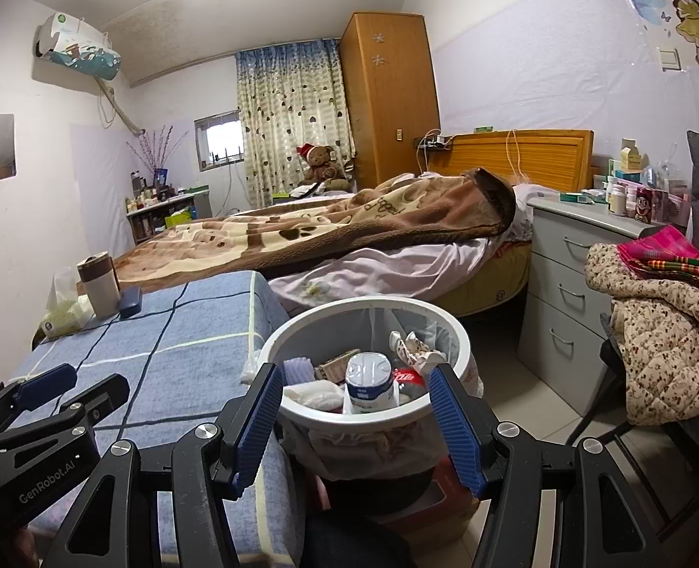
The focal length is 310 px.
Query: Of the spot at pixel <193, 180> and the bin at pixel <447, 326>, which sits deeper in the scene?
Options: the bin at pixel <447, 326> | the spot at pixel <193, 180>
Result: the spot at pixel <193, 180>
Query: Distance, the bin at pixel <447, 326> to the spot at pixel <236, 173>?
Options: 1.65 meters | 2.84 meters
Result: 2.84 meters
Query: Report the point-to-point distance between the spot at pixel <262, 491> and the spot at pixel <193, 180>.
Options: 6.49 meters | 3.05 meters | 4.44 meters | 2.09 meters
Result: 3.05 meters
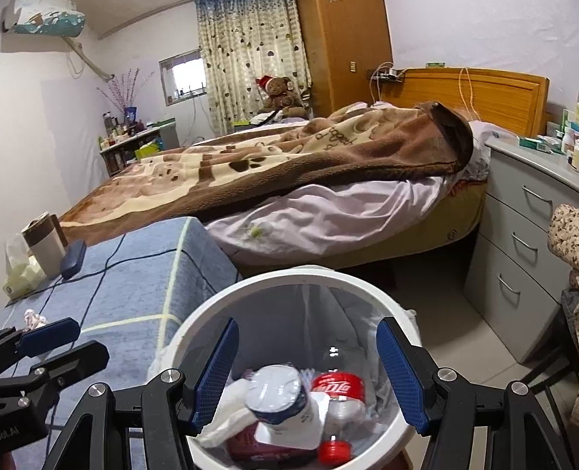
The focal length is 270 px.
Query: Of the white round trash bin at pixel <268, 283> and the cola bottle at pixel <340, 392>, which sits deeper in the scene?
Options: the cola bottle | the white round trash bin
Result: the white round trash bin
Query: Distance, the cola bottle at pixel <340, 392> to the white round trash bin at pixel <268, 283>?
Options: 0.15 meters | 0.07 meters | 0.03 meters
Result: 0.15 meters
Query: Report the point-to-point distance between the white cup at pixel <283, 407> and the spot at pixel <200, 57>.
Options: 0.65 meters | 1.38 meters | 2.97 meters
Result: 2.97 meters
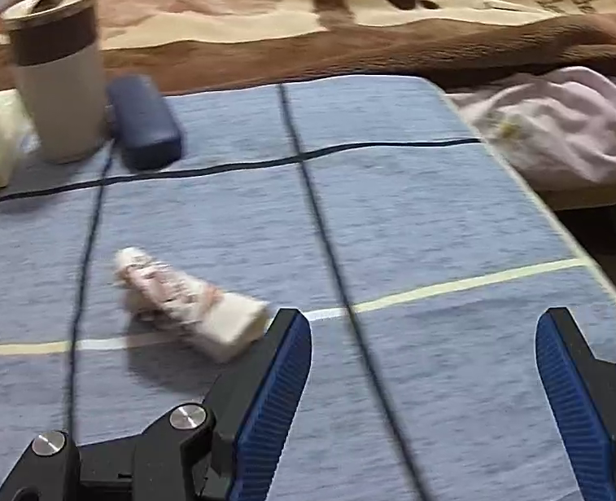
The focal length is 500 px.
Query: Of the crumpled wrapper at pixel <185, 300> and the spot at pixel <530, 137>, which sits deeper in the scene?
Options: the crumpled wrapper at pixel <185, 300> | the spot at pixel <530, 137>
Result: the spot at pixel <530, 137>
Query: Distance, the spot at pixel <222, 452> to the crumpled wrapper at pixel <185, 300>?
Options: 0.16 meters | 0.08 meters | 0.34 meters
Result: 0.16 meters
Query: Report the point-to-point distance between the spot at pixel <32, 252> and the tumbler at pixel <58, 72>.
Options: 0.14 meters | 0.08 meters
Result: 0.14 meters
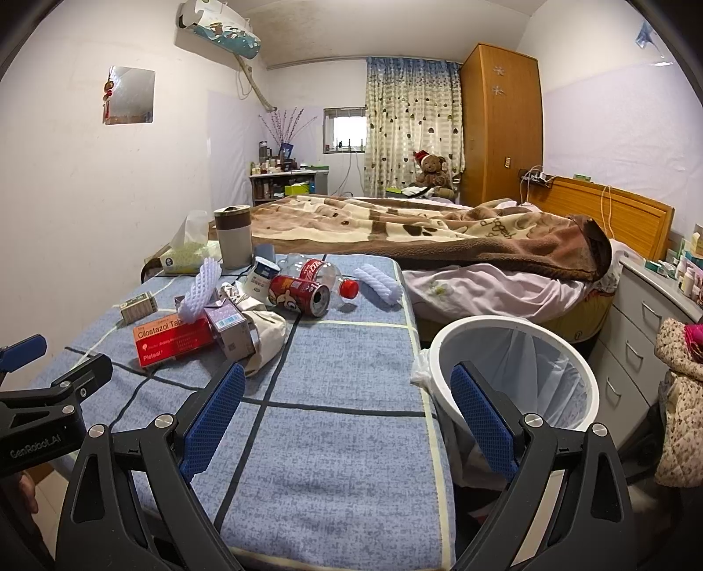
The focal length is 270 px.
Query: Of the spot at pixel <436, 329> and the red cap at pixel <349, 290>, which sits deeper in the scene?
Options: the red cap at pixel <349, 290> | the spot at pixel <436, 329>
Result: the spot at pixel <436, 329>
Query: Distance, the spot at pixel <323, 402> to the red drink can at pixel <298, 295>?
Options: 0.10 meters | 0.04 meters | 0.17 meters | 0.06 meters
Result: 0.17 meters
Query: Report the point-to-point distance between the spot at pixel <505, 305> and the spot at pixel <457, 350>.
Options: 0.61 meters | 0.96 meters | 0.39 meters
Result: 0.39 meters
